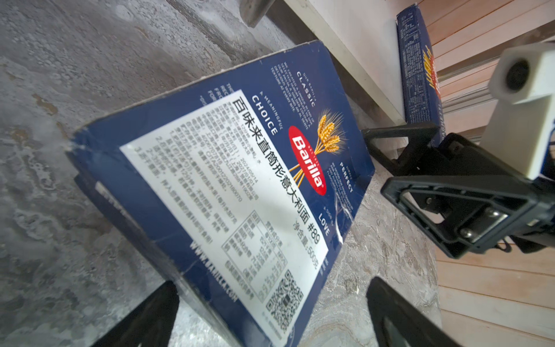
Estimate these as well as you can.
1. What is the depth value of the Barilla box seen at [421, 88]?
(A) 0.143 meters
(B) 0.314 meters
B
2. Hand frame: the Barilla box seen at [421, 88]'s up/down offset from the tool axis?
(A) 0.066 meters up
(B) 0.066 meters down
A
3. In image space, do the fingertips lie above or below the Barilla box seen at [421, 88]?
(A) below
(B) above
A
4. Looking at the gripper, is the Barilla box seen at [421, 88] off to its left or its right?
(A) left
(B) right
B
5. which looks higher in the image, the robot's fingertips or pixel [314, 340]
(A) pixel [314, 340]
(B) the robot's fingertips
B
